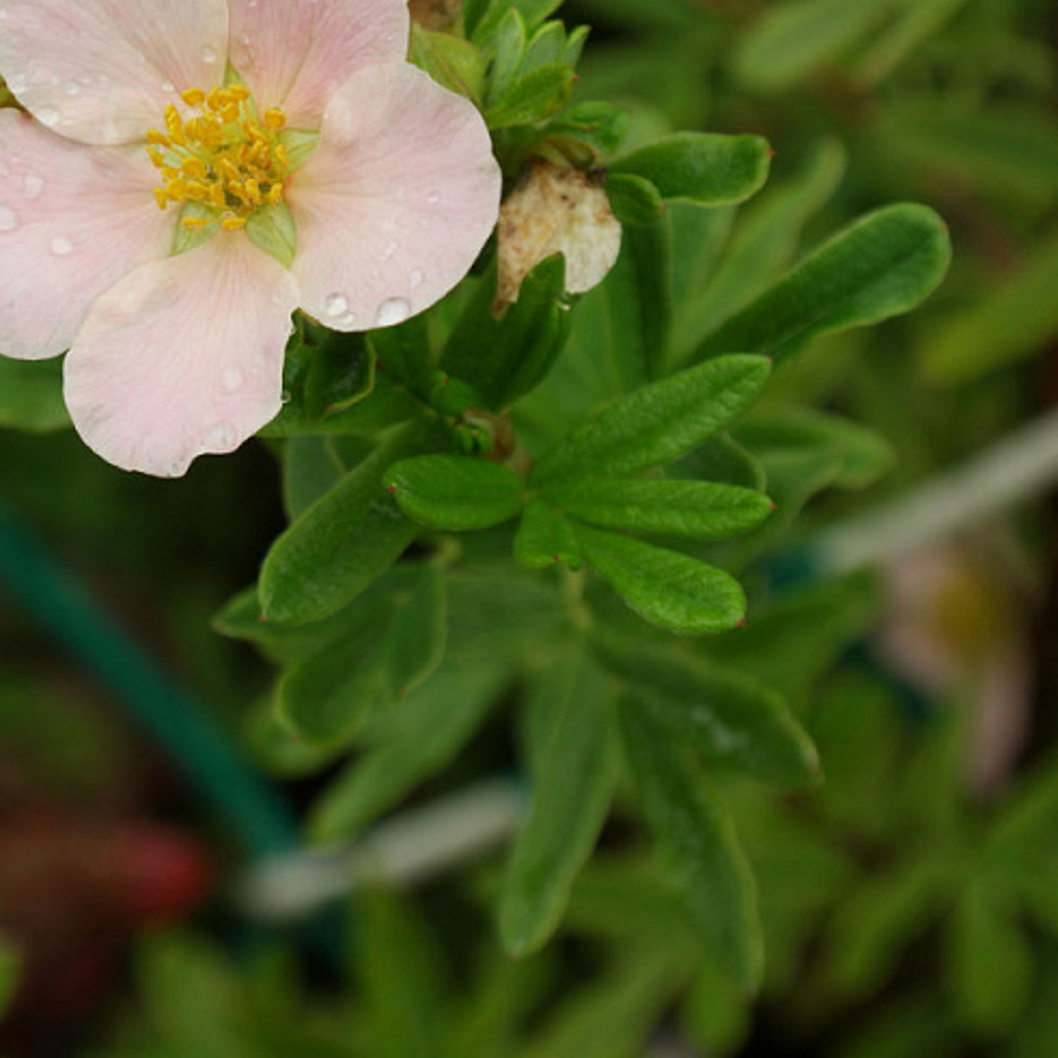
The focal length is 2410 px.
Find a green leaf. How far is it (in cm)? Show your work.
Location: (559, 798)
Edge pixels: (526, 953), (587, 660)
Size in pixels = √((587 − 526)² + (953 − 660)²) = 299 px
Actual size ≈ 1.9 cm
Distance from the camera = focal length × actual size ÷ size in pixels = 2410 × 1.9 ÷ 299 = 15.3 cm
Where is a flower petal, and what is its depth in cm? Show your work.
Location: (391, 199)
Edge pixels: (350, 328), (429, 78)
Size in pixels = √((429 − 350)² + (328 − 78)²) = 262 px
Actual size ≈ 1.3 cm
Distance from the camera = focal length × actual size ÷ size in pixels = 2410 × 1.3 ÷ 262 = 12.0 cm
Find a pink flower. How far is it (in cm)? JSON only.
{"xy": [199, 164], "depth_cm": 13.1}
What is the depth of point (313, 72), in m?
0.129
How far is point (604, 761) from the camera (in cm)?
15.4
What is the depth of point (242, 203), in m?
0.132
